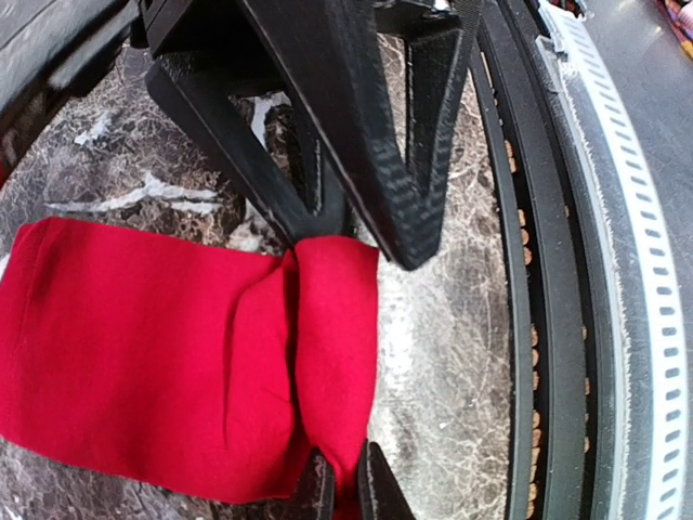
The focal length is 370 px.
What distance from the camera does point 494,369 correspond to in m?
0.121

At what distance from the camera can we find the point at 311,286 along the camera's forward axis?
9.7cm

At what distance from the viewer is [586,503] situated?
0.359 ft

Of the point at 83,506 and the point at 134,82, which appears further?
the point at 134,82

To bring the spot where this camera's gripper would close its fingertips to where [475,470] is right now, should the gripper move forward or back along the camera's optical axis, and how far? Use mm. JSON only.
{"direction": "forward", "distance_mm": 19}

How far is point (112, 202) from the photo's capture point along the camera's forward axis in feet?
0.387

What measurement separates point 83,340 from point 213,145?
0.075m

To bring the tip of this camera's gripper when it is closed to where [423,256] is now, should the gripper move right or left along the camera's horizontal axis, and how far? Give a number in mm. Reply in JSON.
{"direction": "right", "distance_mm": 18}

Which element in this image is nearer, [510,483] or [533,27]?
[510,483]

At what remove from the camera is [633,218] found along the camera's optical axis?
0.504ft

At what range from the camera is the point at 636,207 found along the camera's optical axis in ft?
0.514

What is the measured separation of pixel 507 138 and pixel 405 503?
0.166m

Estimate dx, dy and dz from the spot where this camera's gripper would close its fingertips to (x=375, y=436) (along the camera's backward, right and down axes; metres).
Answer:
(-0.018, 0.010, 0.003)

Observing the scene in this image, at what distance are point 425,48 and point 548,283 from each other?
0.105 meters

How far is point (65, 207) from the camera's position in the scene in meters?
0.114

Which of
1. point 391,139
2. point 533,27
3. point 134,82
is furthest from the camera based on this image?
point 533,27

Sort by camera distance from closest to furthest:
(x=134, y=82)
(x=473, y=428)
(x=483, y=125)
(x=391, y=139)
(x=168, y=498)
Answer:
(x=391, y=139) < (x=168, y=498) < (x=473, y=428) < (x=134, y=82) < (x=483, y=125)

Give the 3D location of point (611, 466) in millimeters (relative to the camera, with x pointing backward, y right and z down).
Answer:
(-114, 119, 89)

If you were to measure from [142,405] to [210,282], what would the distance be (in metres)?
0.045

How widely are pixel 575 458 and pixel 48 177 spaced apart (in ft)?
0.792

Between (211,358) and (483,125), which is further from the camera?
(483,125)

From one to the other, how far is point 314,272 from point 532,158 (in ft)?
0.409

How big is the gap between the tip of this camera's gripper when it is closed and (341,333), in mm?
34

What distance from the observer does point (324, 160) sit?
0.114 meters

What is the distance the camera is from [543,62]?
18.4cm

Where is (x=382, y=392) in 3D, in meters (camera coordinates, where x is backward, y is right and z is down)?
(-0.113, 0.014, 0.042)

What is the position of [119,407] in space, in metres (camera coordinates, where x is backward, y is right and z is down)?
(-0.096, -0.068, 0.045)
